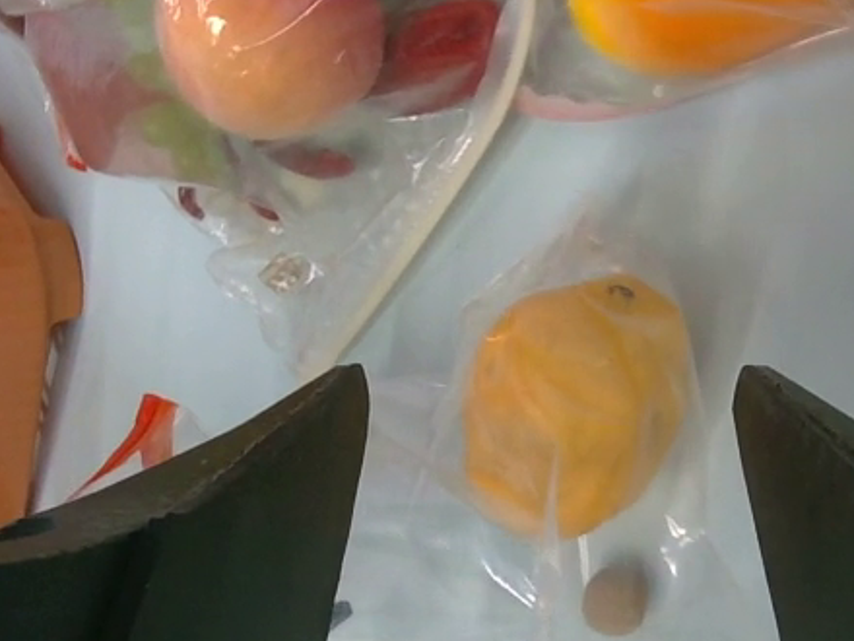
Question: To grasp the small brown ball at [614, 599], what opening width is needed? Report lengths in cm.
Answer: ~2.2 centimetres

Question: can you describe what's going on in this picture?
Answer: a gripper with two dark jaws is reaching over a pale surface, with a yellow-orange item in a clear plastic bag between them. more clear bags with colourful, fruit-like things sit along the top. there's also an orange object at the left edge and a little brown ball near the bottom.

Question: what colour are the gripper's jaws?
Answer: very dark, nearly black

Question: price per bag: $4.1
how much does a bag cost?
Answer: each bag costs $4.1.

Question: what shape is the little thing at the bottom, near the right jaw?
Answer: round, like a ball

